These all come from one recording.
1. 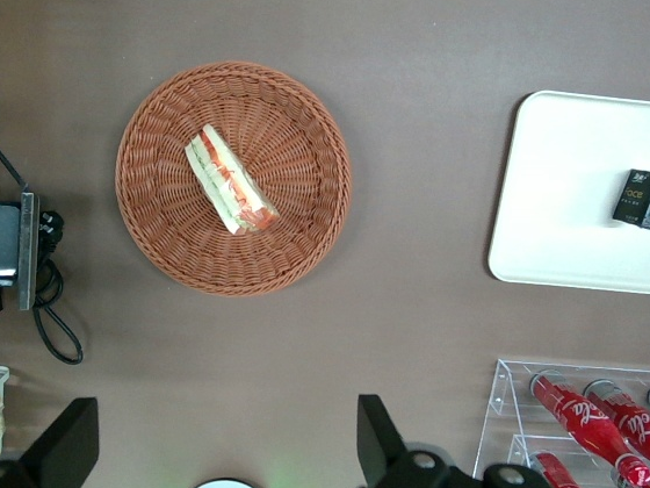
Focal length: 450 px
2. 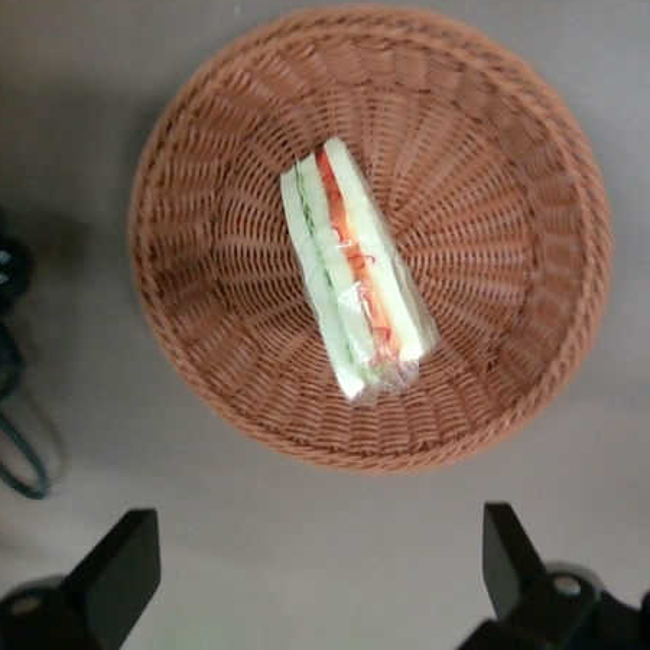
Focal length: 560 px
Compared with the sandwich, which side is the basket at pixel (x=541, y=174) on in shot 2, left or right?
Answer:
Right.
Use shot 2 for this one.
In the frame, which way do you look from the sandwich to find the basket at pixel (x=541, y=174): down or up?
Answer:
Up.
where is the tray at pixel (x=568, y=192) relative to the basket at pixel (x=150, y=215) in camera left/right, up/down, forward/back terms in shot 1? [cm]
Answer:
Right: 57.0 cm, up: 3.3 cm, forward: 3.2 cm.
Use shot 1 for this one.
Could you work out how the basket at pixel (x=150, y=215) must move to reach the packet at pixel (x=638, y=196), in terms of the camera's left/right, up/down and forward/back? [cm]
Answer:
Right: 65.0 cm, up: 2.5 cm, forward: 1.0 cm.
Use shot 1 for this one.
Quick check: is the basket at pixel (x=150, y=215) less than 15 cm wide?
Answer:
No.
